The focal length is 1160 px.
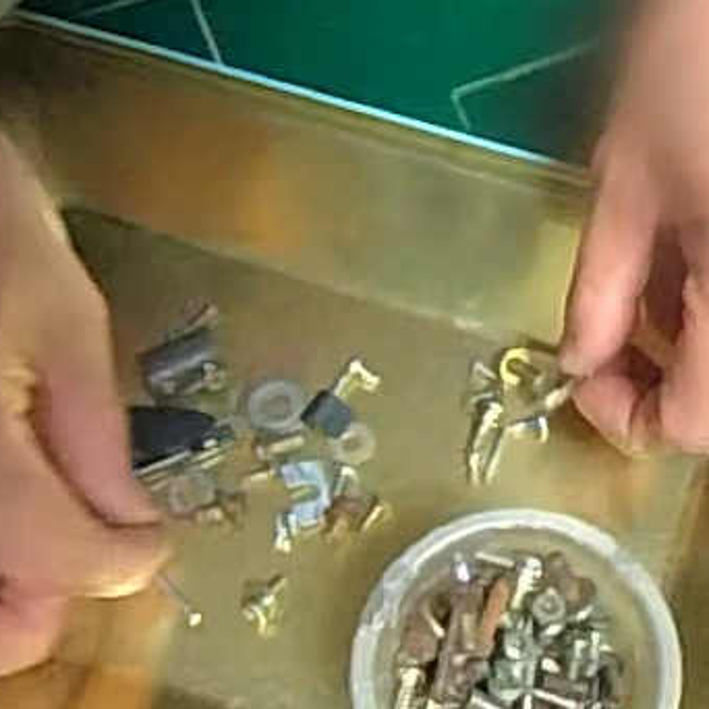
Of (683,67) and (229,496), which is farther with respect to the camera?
(229,496)

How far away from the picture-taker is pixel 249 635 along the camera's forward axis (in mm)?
308

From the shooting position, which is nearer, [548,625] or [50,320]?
[548,625]

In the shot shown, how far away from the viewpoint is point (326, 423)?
33.3 cm

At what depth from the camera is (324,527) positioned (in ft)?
1.049

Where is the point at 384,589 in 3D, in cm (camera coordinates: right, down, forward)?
(0.6, 5.0, 24.5)

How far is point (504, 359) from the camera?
33.1cm

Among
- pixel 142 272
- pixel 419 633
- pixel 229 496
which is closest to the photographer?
pixel 419 633

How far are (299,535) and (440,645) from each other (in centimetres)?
8.3

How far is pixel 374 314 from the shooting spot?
1.146 feet

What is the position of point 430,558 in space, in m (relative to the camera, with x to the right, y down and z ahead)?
(0.016, 0.044, 0.248)

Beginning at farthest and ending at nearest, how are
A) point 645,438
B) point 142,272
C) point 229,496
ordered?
1. point 142,272
2. point 229,496
3. point 645,438

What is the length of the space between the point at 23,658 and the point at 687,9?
8.56 inches

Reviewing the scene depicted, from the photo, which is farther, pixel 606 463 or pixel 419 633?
pixel 606 463

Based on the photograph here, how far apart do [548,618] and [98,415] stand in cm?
12.1

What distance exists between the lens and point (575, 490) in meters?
0.322

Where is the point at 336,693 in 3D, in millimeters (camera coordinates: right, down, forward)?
(-5, 87, 299)

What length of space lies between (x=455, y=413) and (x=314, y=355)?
0.046 m

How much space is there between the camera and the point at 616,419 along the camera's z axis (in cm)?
28.3

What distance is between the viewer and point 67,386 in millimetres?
281

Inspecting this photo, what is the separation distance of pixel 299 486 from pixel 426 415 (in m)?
0.042

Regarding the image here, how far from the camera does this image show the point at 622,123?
265mm

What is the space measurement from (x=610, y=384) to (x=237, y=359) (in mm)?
116
